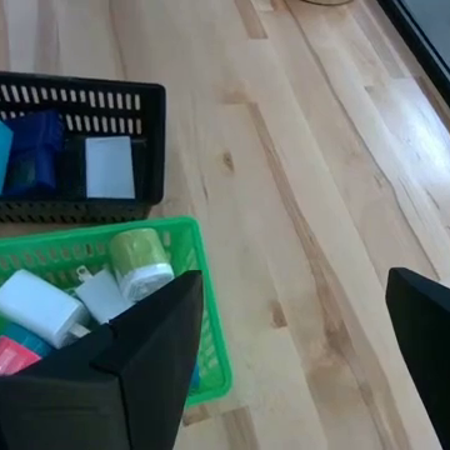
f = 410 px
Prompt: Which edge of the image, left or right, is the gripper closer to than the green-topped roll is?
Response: Right.

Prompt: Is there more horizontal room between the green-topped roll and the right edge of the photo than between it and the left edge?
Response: Yes.

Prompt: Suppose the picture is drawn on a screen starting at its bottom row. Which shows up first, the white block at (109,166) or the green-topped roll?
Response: The green-topped roll.

